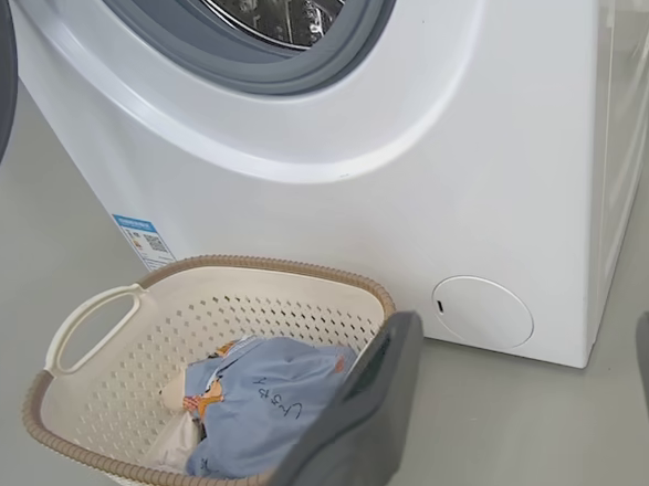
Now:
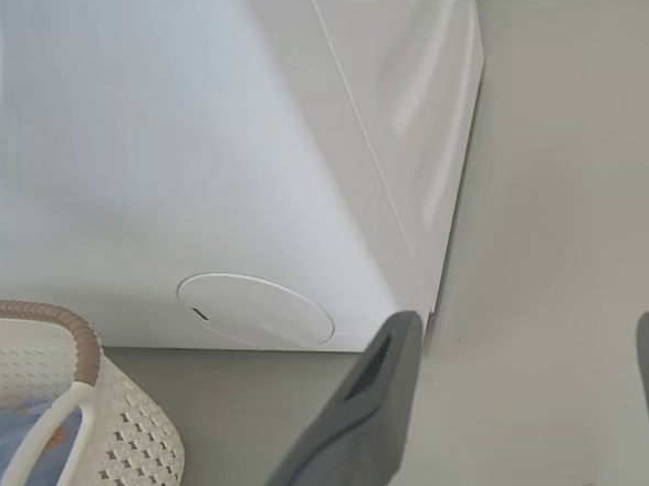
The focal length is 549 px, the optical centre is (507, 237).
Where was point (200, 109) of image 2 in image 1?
[534, 169]
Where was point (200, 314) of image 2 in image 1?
[440, 306]
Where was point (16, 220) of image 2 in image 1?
[359, 215]
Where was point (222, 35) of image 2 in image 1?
[573, 133]
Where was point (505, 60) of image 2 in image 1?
out of view
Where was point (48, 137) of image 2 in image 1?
[425, 168]
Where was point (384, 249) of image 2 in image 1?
[592, 281]
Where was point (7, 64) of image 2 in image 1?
[433, 125]
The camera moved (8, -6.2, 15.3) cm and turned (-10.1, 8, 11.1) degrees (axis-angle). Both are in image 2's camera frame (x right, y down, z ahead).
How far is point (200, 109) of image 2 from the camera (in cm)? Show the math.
Match in image 1: (534, 169)
Lens distortion: small
With the camera's turn undone = (534, 169) rotated by (10.1, -8, -11.1) degrees = (433, 71)
Shift in x = 433 - 200 = 233 px
Pixels from centre = 433 - 507 = -74 px
Depth = (focal length · move right - pixels from centre · move ahead) / shift = (549 · 8 - (-74) · 15.3) / 233 = (4392 - (-1132.2)) / 233 = 5524.2 / 233 = 23.7 cm
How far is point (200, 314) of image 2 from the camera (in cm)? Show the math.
Match in image 1: (440, 306)
Lens distortion: small
With the camera's turn undone = (440, 306) rotated by (10.1, -8, -11.1) degrees = (367, 229)
Shift in x = 367 - 200 = 167 px
Pixels from centre = 367 - 507 = -140 px
Depth = (focal length · move right - pixels from centre · move ahead) / shift = (549 · 8 - (-140) · 15.3) / 167 = (4392 - (-2142)) / 167 = 6534 / 167 = 39.1 cm
